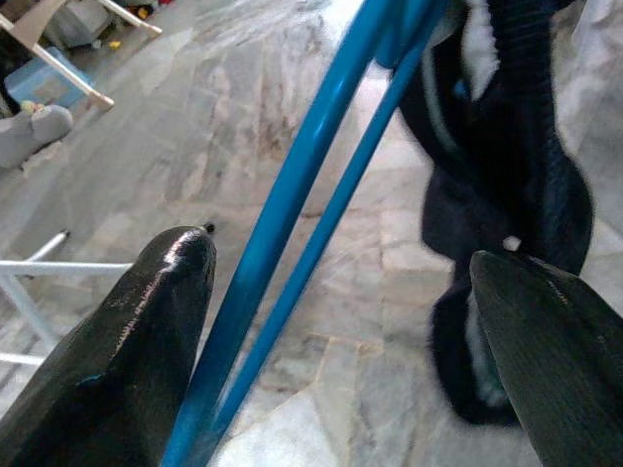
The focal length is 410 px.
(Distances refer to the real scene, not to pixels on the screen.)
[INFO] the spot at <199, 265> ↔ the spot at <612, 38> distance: 131.9 centimetres
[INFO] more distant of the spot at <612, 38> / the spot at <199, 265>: The spot at <612, 38>
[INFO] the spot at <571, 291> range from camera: 7.0 centimetres
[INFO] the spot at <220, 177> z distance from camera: 119.8 centimetres
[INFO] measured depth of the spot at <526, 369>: 7.7 centimetres
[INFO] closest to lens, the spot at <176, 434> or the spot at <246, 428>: The spot at <176, 434>
